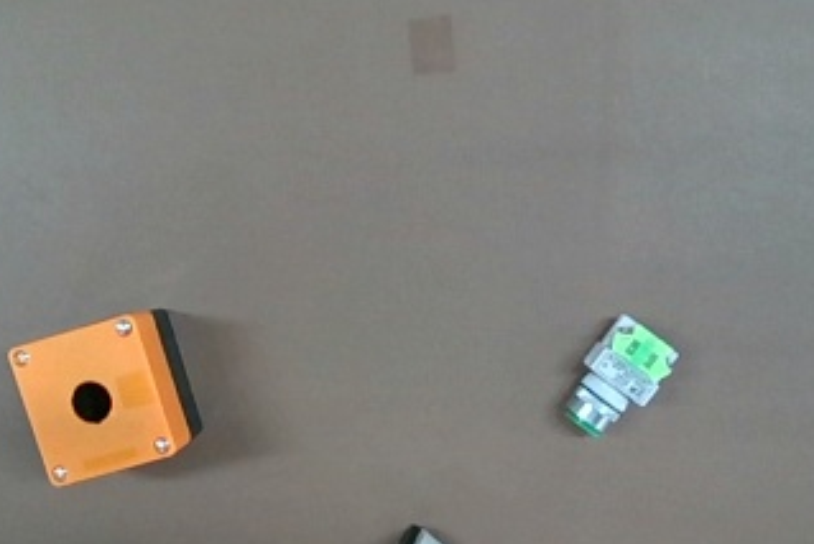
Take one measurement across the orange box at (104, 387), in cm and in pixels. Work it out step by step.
Actual size ≈ 7.5 cm
Edge pixels: (85, 327), (129, 466)
Apparent size = √((129 − 85)² + (466 − 327)²) = 146 px
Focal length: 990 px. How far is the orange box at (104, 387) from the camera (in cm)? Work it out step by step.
Depth = focal length × actual size ÷ apparent size = 990 × 7.5 ÷ 146 = 50.9 cm
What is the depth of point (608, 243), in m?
0.55
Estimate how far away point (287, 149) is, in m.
0.55
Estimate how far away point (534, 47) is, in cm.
53.3
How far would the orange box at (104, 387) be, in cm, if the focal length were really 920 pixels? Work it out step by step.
Depth = focal length × actual size ÷ apparent size = 920 × 7.5 ÷ 146 = 47.3 cm
